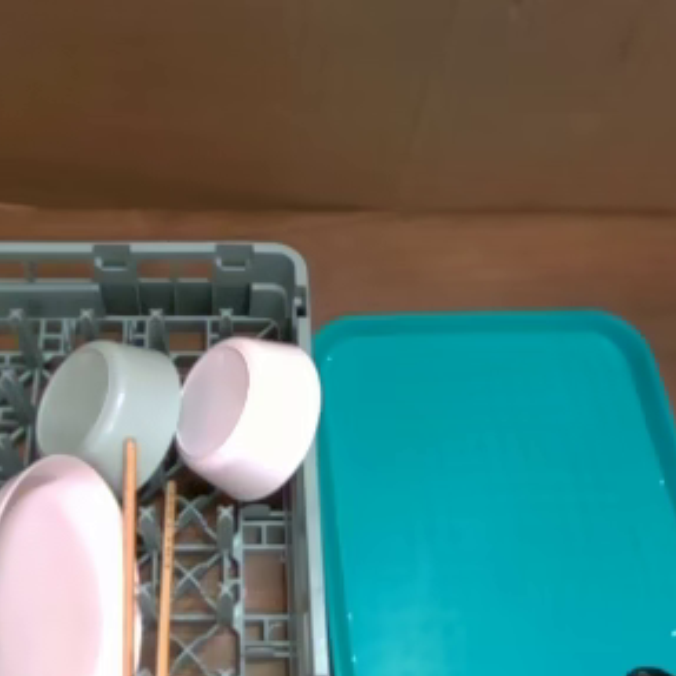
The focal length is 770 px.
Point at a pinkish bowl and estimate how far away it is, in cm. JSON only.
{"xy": [250, 415], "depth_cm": 49.7}
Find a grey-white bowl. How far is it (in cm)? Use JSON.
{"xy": [111, 401], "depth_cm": 50.0}
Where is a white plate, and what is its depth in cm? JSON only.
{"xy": [52, 618], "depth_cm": 45.1}
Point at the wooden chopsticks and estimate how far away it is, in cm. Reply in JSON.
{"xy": [163, 625], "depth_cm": 52.1}
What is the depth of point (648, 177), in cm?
71.1
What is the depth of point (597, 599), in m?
0.574
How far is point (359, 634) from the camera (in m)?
0.557
